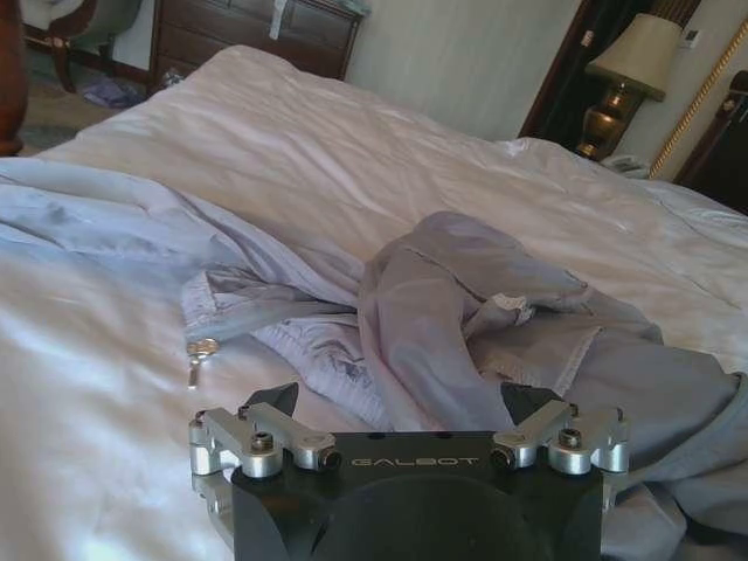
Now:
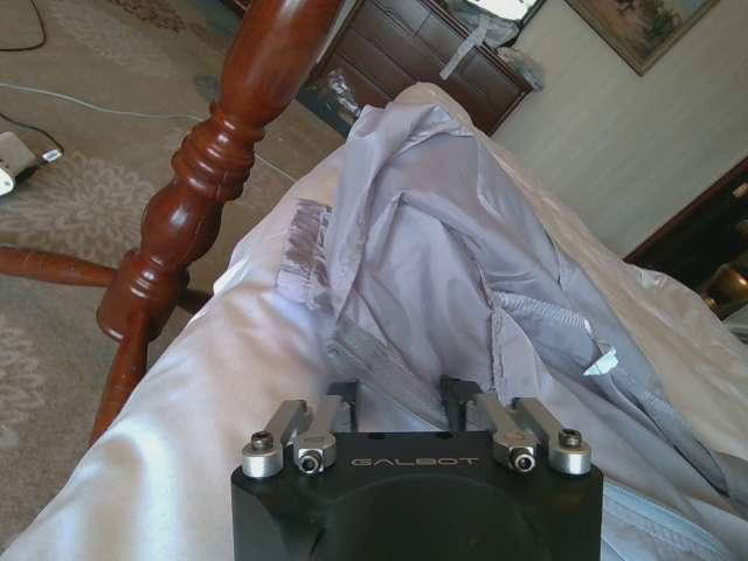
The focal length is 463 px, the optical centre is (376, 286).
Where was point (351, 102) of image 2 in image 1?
hidden
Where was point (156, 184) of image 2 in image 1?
hidden
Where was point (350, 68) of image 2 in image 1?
[181, 64]
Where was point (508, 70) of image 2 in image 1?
[331, 6]
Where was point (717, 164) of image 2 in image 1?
[558, 23]
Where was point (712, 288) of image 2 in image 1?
[587, 135]
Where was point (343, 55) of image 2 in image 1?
[167, 54]
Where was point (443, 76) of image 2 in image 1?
[273, 36]
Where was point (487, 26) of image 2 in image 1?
out of view
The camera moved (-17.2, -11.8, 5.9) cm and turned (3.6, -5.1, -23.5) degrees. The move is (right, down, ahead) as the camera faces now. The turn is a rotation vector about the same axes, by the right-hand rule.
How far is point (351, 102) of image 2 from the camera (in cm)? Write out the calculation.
Same point in image 1: hidden, so can't triangulate
Estimated depth ≈ 299.5 cm
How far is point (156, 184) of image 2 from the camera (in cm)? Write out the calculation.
Same point in image 1: hidden, so can't triangulate
Estimated depth ≈ 131.5 cm
